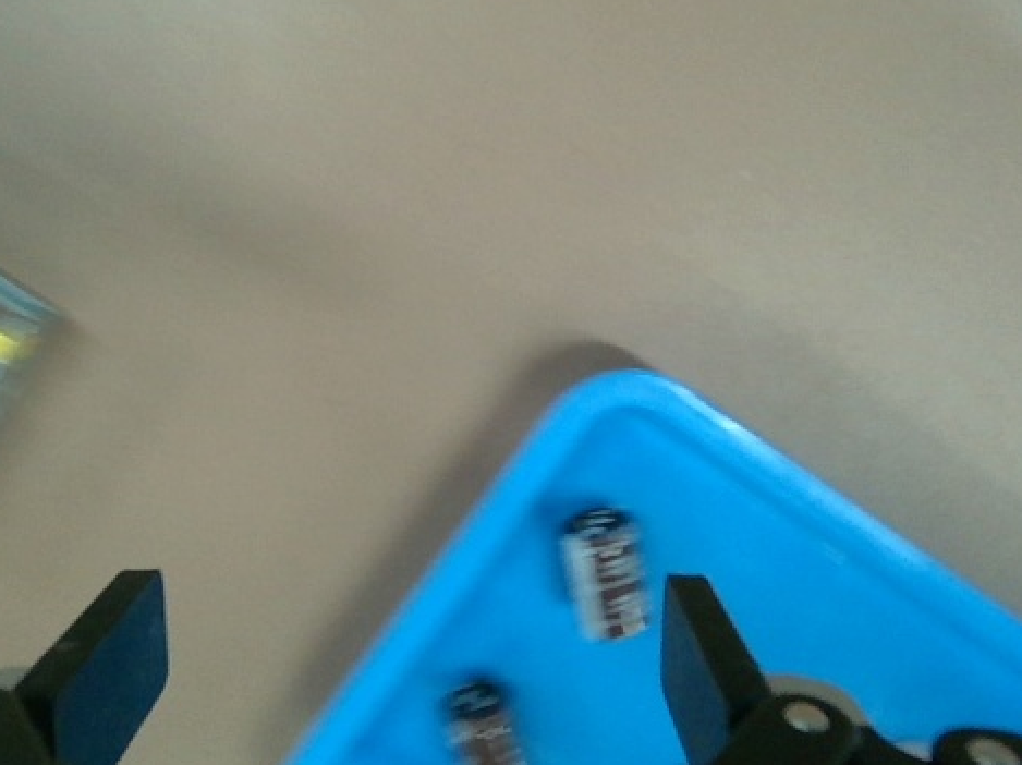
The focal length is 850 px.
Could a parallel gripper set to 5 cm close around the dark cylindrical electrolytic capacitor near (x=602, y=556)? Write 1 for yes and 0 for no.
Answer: 1
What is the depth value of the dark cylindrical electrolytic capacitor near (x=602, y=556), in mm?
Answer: 340 mm
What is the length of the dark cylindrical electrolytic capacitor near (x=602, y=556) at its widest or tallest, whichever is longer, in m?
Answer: 0.052 m
